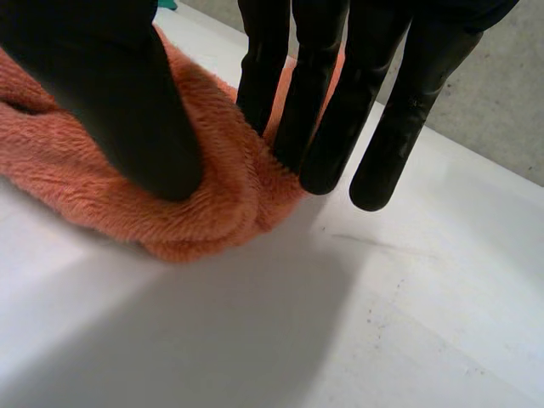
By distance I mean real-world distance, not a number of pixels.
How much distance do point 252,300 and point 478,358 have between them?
0.109 m

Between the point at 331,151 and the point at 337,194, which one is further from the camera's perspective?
the point at 337,194

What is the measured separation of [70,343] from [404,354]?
0.407 feet

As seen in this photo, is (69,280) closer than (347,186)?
Yes

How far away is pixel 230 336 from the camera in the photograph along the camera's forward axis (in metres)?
0.118

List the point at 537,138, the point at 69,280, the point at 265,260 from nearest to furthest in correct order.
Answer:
the point at 69,280 → the point at 265,260 → the point at 537,138

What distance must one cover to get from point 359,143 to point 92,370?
0.315m

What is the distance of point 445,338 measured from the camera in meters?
0.156

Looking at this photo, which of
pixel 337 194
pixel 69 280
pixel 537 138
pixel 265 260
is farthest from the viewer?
pixel 537 138

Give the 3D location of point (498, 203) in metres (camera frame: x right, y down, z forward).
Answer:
(0.251, 0.002, 0.363)

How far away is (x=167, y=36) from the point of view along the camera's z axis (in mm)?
428

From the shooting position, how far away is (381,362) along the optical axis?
0.132 metres

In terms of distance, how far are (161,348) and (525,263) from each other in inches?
10.96

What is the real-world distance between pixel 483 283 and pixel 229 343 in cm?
17.7

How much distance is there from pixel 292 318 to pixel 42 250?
0.316 feet

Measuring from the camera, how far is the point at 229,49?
512mm

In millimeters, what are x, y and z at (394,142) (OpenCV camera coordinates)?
(44, -21, 117)

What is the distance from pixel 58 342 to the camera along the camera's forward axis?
0.097 m

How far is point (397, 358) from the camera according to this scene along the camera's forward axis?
13.6 centimetres

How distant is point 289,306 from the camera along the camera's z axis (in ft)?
0.454

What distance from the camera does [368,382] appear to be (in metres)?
0.122

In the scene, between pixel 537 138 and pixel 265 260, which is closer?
pixel 265 260

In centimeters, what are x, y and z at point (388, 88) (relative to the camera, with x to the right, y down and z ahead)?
(22.4, -21.2, 62.7)
